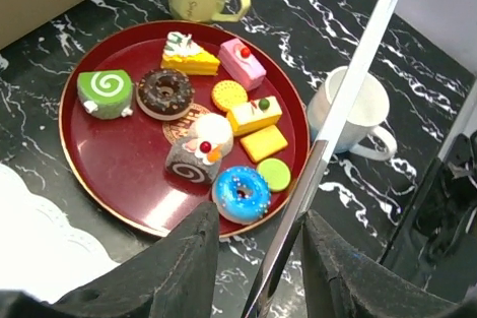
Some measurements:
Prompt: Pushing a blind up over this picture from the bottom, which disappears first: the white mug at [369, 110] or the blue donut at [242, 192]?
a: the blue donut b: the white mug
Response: a: the blue donut

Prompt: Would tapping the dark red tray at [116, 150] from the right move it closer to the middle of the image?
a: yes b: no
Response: b: no

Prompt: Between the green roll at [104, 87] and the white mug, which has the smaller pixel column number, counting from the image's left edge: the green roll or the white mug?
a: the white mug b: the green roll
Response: b: the green roll

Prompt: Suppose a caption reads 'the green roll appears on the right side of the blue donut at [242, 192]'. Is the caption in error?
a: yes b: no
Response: a: yes

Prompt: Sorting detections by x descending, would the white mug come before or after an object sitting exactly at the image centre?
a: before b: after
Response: a: before

